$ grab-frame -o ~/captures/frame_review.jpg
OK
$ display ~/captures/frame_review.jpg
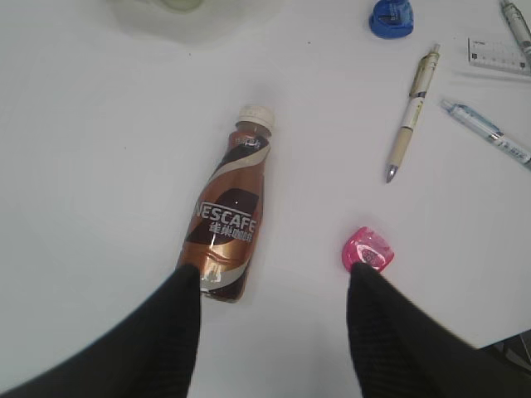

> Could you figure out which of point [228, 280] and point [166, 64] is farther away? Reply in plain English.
That's point [166, 64].
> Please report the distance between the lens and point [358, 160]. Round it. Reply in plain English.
It's 38 centimeters away.
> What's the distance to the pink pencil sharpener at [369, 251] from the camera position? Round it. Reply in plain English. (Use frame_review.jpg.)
Its depth is about 35 centimeters.
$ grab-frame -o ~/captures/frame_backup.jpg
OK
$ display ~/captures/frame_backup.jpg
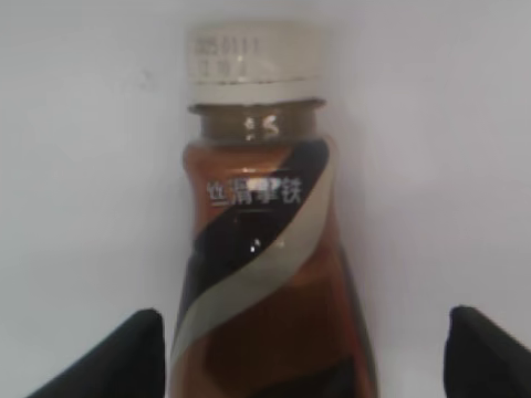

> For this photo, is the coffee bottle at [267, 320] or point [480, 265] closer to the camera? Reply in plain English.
The coffee bottle at [267, 320], by the look of it.
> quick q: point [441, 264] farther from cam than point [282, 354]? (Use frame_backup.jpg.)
yes
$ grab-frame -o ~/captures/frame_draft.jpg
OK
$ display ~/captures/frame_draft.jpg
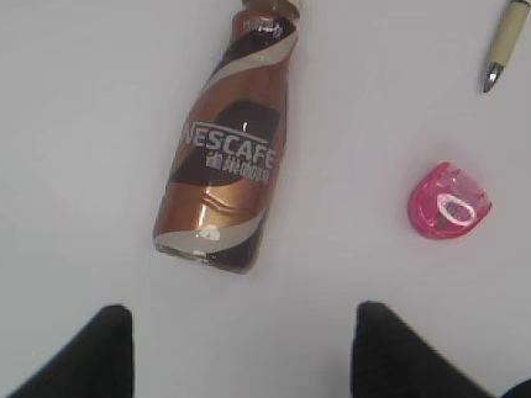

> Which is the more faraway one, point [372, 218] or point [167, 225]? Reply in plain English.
Point [372, 218] is further.
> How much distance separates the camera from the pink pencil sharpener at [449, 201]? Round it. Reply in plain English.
Looks like 34 centimeters.
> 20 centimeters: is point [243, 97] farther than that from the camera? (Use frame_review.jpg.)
yes
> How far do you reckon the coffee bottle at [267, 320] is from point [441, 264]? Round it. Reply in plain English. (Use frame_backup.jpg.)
About 7 centimeters.
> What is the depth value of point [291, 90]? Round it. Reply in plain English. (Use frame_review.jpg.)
Somewhere near 39 centimeters.
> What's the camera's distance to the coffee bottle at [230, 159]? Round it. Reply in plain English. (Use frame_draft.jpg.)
I'd estimate 30 centimeters.
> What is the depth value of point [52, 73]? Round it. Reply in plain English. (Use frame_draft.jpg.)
36 centimeters from the camera.
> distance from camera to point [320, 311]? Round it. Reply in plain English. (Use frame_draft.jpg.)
Around 35 centimeters.
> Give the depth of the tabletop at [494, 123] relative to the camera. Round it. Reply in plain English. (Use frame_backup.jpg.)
About 15 centimeters.
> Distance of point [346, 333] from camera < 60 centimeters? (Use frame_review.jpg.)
yes
